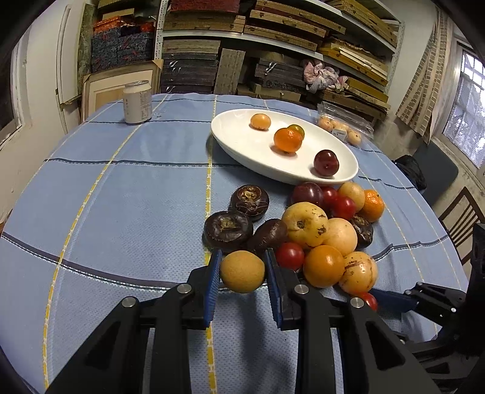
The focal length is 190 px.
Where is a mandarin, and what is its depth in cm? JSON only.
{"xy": [288, 139], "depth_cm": 27.4}
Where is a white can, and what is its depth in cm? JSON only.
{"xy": [138, 103], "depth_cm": 29.2}
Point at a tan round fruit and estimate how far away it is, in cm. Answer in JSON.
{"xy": [242, 271], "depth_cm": 10.5}
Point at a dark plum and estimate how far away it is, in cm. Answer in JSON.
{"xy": [326, 163], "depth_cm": 24.6}
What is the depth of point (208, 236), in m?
0.155
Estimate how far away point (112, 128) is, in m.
0.298
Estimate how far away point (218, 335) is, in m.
0.114
